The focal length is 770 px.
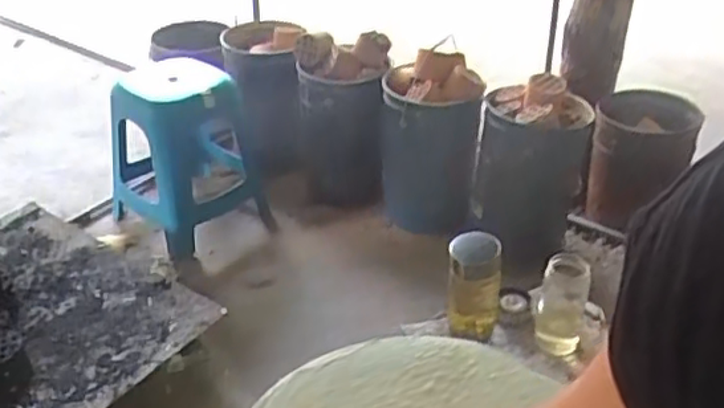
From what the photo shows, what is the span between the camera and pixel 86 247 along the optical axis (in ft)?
6.86

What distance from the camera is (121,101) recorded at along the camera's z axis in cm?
216.0

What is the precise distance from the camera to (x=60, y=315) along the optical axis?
5.964 ft

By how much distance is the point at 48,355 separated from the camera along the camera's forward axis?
1.71m

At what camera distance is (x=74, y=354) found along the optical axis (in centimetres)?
172.1

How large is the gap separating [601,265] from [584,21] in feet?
2.62

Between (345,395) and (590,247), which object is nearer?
(345,395)

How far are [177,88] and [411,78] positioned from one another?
0.70 metres

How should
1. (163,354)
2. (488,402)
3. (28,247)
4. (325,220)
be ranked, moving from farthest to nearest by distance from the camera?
(325,220) → (28,247) → (163,354) → (488,402)

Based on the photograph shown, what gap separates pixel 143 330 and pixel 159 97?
0.73 metres

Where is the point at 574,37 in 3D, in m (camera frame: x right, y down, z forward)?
(0.693, -0.542, 2.504)

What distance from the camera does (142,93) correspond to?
7.149ft

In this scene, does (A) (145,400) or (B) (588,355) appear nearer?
(B) (588,355)

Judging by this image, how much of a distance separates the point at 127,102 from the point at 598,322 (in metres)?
1.42

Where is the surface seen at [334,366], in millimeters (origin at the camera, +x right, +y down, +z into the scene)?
(-30, 178, 841)

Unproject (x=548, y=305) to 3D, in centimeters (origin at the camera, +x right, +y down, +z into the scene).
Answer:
(31.3, 17.0, 129.3)

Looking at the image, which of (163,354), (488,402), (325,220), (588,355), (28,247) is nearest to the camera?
(488,402)

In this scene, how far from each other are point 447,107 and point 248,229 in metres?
0.74

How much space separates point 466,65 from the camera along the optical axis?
8.172ft

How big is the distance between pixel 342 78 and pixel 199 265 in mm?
738

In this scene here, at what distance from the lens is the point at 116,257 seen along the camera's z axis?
6.766 feet

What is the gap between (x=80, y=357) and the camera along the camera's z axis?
172.0 cm
